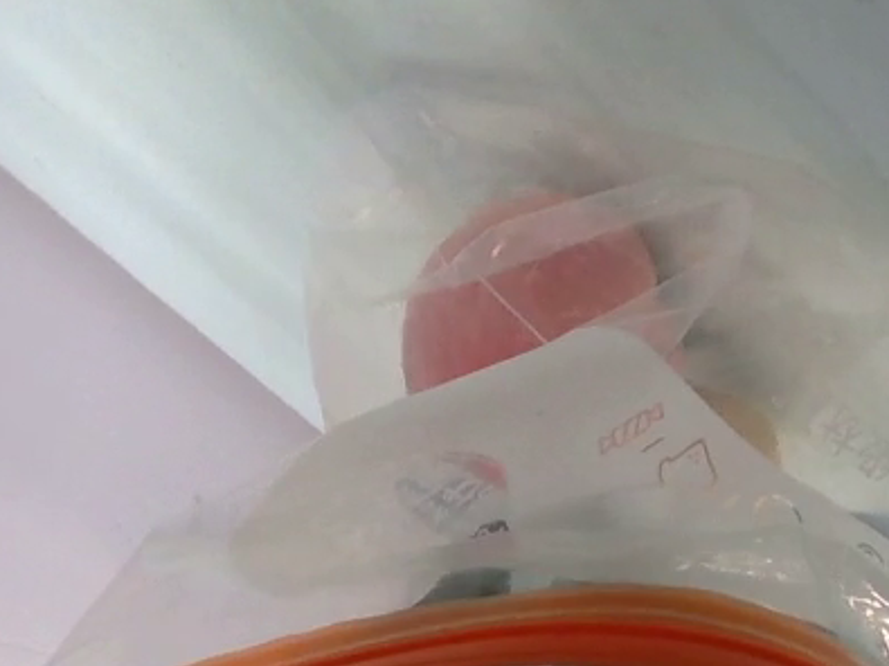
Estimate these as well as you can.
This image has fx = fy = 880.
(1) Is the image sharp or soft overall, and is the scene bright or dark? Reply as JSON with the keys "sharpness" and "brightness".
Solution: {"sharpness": "soft", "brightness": "bright"}
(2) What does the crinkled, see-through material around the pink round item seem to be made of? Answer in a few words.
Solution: Thin clear plastic
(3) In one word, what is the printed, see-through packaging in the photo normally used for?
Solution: Wrapping
